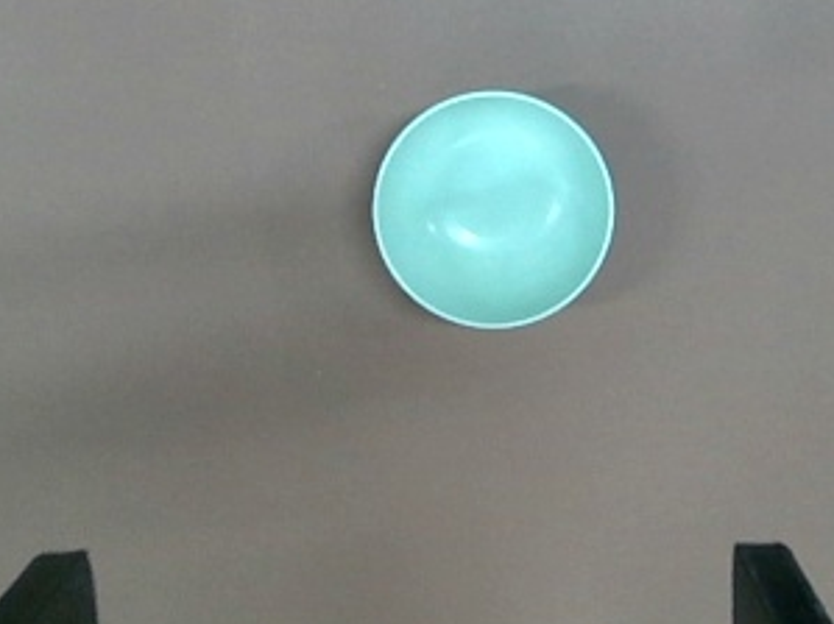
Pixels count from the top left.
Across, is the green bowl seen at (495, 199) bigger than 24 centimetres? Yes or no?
no
